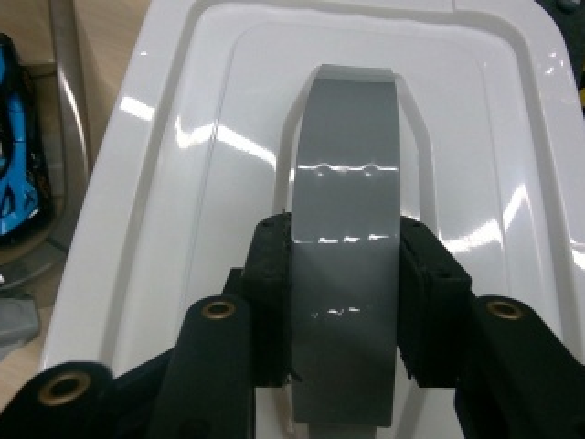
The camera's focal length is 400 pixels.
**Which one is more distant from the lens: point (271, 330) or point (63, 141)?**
point (63, 141)

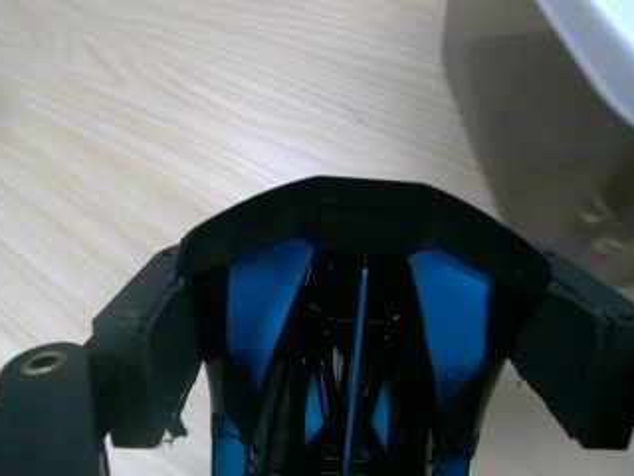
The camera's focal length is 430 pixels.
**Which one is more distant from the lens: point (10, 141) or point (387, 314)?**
point (10, 141)

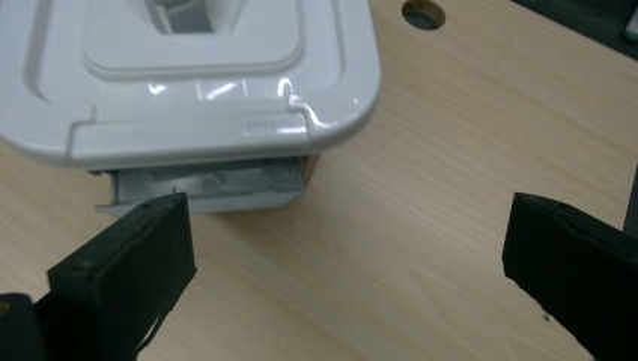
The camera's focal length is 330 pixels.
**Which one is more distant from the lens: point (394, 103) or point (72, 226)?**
point (394, 103)

